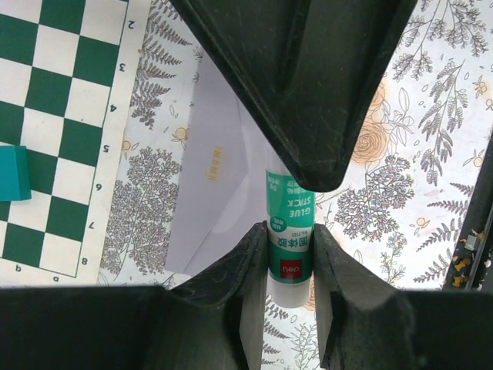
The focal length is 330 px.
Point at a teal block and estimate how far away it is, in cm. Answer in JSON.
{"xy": [9, 167], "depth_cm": 29.2}
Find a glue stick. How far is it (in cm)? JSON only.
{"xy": [290, 200], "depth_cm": 12.2}
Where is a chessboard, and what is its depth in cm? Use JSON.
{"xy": [55, 55], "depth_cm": 29.1}
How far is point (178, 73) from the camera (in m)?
0.291
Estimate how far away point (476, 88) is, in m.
0.286
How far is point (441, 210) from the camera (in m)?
0.301
